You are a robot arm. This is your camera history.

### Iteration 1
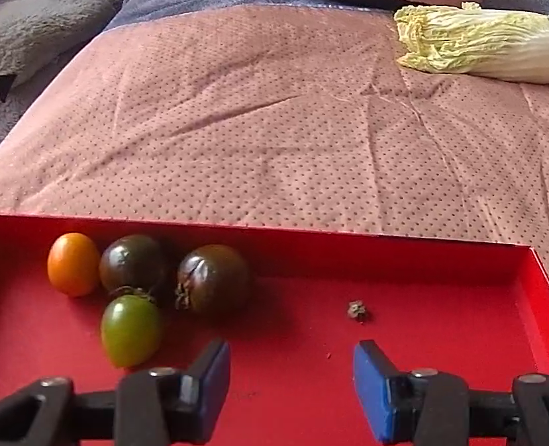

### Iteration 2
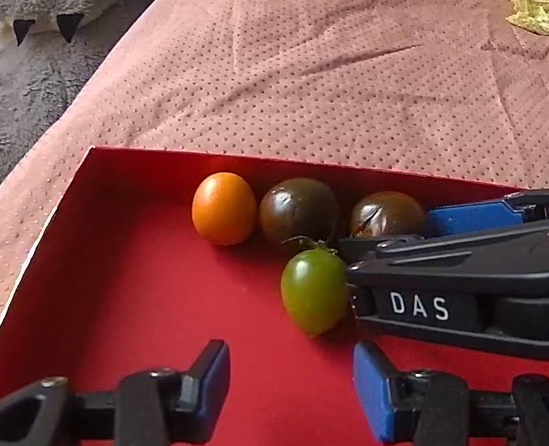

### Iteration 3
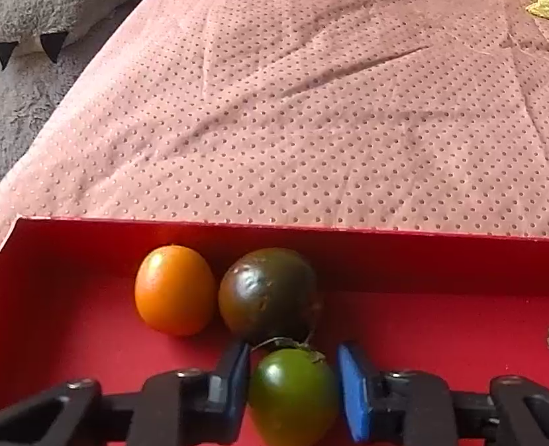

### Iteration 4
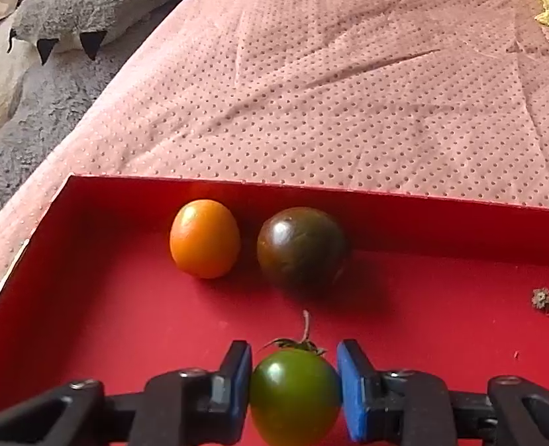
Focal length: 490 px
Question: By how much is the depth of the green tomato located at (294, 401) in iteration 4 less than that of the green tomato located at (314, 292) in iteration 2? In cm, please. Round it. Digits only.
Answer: 6

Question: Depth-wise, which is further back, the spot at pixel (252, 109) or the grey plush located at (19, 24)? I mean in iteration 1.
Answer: grey plush located at (19, 24)


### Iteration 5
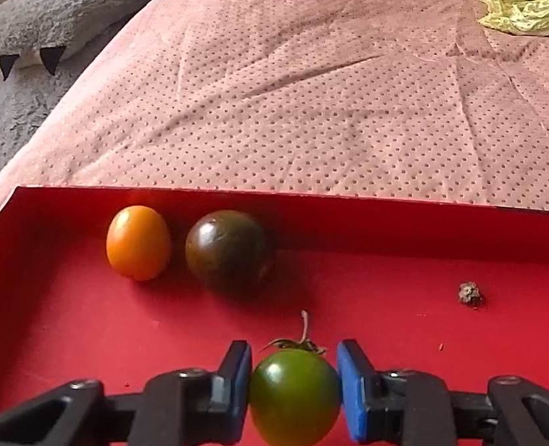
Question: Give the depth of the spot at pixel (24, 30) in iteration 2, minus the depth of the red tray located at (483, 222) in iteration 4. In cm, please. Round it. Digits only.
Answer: 43

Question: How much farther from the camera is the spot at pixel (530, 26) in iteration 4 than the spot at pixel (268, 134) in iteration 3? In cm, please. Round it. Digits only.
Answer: 11


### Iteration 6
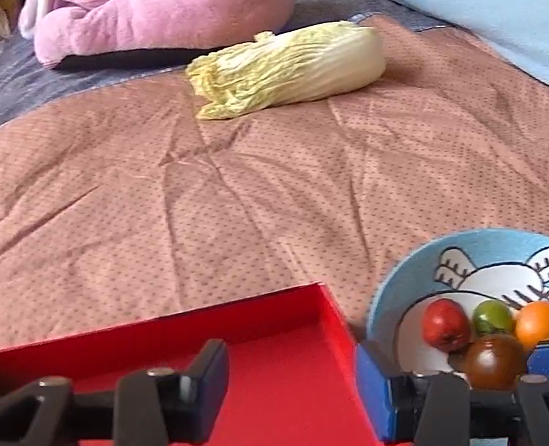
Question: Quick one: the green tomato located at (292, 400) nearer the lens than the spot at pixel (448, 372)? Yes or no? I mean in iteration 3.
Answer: Yes.

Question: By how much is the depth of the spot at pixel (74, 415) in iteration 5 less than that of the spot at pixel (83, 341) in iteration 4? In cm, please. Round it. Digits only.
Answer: 12

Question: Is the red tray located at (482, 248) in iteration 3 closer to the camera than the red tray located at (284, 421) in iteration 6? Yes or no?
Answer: Yes.

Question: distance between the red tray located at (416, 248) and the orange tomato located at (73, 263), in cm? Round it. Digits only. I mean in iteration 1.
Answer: 18

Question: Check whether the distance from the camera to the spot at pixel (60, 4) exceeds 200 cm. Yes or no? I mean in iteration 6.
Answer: No.

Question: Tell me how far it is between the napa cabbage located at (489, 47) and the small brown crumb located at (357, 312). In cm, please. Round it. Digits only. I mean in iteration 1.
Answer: 34

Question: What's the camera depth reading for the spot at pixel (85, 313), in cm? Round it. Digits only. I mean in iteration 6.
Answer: 31

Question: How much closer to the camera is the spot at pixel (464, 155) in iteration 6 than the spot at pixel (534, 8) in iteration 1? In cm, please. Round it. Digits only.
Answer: 25

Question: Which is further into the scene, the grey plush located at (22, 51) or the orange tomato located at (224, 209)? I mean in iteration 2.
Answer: grey plush

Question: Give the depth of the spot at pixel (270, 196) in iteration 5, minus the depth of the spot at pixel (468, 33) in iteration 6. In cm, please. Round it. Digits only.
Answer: -43

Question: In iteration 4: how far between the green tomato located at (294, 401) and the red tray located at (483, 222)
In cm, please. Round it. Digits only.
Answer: 12

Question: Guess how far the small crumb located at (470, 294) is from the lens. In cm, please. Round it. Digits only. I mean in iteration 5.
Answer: 21

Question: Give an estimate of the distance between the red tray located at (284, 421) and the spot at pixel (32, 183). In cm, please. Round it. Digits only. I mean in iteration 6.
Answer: 32

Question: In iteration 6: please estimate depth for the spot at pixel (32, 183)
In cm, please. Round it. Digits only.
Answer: 41

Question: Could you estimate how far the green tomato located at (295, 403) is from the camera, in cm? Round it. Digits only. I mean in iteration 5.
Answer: 13

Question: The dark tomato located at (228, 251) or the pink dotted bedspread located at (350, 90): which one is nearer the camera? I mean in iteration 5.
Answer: dark tomato

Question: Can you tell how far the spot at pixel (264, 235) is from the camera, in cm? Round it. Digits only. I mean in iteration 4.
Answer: 19

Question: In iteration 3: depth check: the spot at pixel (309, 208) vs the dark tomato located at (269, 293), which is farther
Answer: spot at pixel (309, 208)

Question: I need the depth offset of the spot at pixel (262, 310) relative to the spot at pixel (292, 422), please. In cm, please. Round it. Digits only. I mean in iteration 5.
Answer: 8

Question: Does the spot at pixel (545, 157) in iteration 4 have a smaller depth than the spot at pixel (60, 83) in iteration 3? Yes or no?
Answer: Yes.

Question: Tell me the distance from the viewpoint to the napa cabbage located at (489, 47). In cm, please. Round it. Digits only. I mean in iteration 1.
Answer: 44

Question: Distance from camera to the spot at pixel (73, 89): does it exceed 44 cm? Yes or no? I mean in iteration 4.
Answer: Yes.

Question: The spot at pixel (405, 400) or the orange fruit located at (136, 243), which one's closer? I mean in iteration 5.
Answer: spot at pixel (405, 400)

